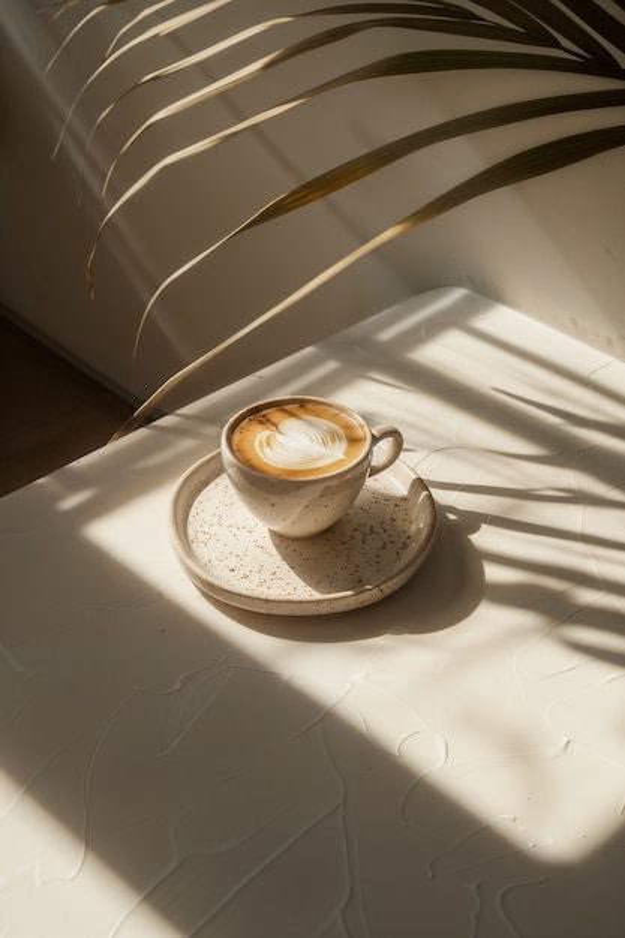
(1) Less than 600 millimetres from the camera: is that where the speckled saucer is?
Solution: No
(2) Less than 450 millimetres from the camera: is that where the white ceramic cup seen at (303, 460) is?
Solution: No
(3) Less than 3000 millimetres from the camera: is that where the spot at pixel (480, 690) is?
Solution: Yes
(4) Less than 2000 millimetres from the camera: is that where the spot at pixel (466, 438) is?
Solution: Yes
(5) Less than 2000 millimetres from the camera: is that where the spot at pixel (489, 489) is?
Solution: Yes
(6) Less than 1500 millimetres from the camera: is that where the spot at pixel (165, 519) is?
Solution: Yes
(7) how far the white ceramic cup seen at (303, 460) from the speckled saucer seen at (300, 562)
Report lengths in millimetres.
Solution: ~63 millimetres
